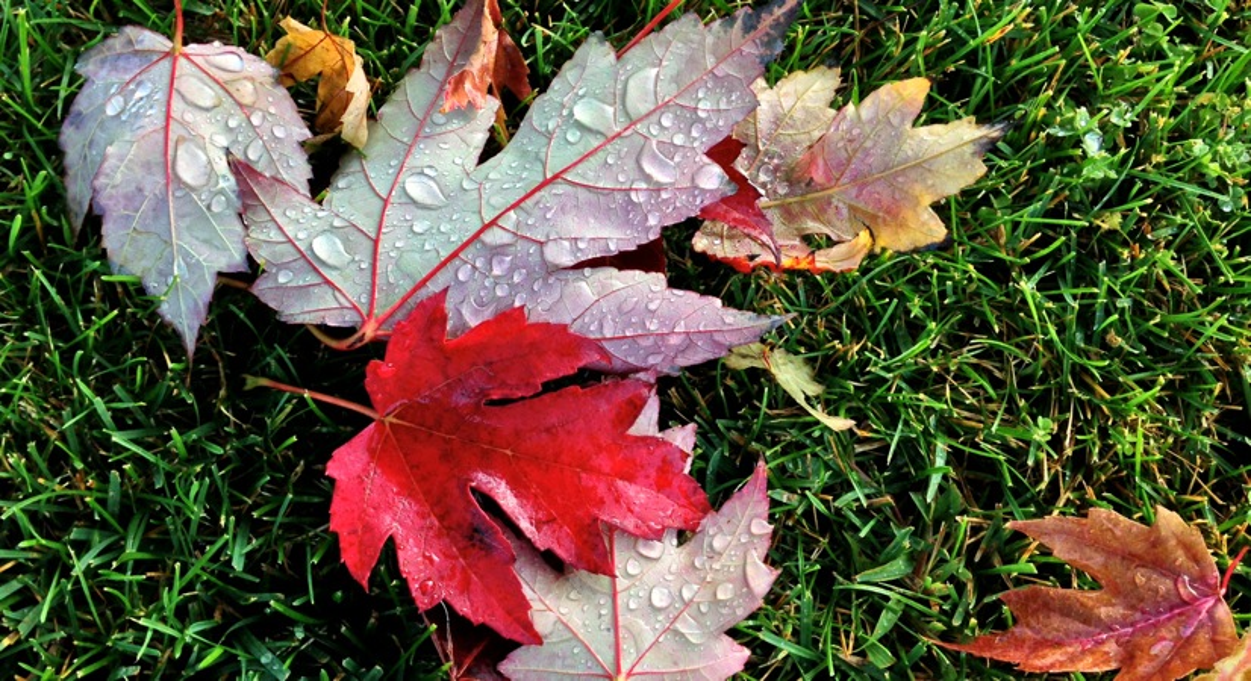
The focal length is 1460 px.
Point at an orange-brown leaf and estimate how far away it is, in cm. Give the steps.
Pixel: (844, 174)
Edge pixels: (705, 211), (1001, 132)
Size in the image = sqrt((1001 - 705)^2 + (211 - 132)^2) = 306 px
Physical size ≈ 6.8 cm
Distance from the camera = focal length * physical size / size in the image = 1460 * 6.8 / 306 = 32.4 cm
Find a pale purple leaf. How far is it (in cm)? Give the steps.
Pixel: (176, 159)
Edge pixels: (170, 44), (188, 350)
Size in the image = sqrt((188 - 170)^2 + (350 - 44)^2) = 307 px
Physical size ≈ 6.2 cm
Distance from the camera = focal length * physical size / size in the image = 1460 * 6.2 / 307 = 29.5 cm
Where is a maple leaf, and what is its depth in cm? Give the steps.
Pixel: (500, 460)
Edge pixels: (327, 469), (685, 457)
Size in the image = sqrt((685 - 327)^2 + (469 - 457)^2) = 358 px
Physical size ≈ 6.7 cm
Distance from the camera = focal length * physical size / size in the image = 1460 * 6.7 / 358 = 27.3 cm
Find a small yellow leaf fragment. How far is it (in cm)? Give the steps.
Pixel: (332, 73)
Edge pixels: (285, 18), (367, 136)
Size in the image = sqrt((367 - 285)^2 + (136 - 18)^2) = 144 px
Physical size ≈ 3.1 cm
Distance from the camera = focal length * physical size / size in the image = 1460 * 3.1 / 144 = 31.4 cm
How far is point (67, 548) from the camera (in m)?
0.297
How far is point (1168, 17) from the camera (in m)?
0.361
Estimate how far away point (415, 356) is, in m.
0.276
